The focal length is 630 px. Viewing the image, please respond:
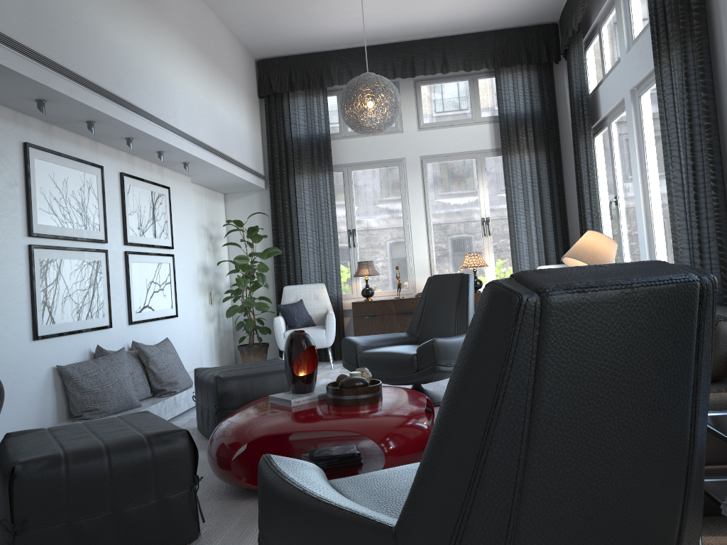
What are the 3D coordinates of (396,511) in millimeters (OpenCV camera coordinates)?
(65, 522, 1244)

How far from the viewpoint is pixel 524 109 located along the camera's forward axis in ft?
21.3

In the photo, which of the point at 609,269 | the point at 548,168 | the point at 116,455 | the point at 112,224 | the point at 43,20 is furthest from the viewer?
the point at 548,168

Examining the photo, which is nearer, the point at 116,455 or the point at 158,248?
the point at 116,455

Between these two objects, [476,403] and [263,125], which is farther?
[263,125]

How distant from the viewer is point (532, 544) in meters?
0.89

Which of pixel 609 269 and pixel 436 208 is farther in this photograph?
pixel 436 208

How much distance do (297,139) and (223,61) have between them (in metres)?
1.24

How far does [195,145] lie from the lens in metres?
4.92

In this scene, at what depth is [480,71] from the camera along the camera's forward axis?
666 centimetres

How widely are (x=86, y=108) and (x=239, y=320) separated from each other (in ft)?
12.3

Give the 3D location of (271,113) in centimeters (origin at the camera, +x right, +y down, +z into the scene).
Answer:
(-100, -145, 684)

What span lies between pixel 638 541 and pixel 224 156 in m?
5.17

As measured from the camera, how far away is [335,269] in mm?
6653

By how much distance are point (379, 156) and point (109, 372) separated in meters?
3.85

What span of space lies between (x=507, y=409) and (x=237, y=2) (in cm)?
534

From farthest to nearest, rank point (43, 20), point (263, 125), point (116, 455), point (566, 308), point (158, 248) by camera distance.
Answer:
1. point (263, 125)
2. point (158, 248)
3. point (43, 20)
4. point (116, 455)
5. point (566, 308)

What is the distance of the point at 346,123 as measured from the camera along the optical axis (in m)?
5.20

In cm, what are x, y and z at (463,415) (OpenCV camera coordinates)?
(14, 24, 88)

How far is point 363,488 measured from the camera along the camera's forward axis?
1387mm

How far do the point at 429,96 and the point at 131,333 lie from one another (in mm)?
3952

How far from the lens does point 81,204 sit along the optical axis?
3945 mm

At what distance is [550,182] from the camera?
6.38 meters
